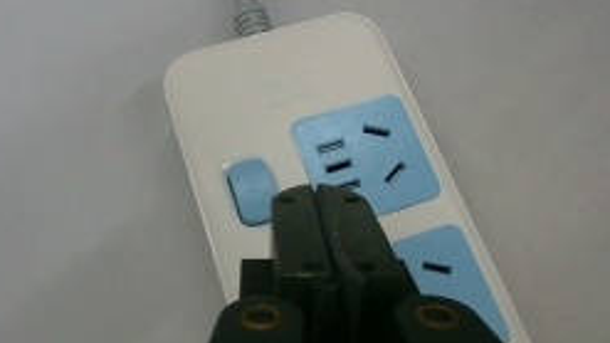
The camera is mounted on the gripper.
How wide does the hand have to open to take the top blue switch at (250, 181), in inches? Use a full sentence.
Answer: Edge to edge, the top blue switch at (250, 181) spans 0.5 inches.
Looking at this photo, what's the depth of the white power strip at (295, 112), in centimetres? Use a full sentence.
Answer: The white power strip at (295, 112) has a depth from the camera of 15.9 centimetres.
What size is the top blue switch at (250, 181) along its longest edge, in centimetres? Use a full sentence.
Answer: The overall length of the top blue switch at (250, 181) works out to 1.9 centimetres.
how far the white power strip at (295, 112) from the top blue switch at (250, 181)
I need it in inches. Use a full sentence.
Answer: The actual distance between the white power strip at (295, 112) and the top blue switch at (250, 181) is close to 1.0 inches.
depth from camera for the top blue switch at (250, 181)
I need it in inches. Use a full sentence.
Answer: From where the picture was taken, the top blue switch at (250, 181) is about 5.9 inches away.
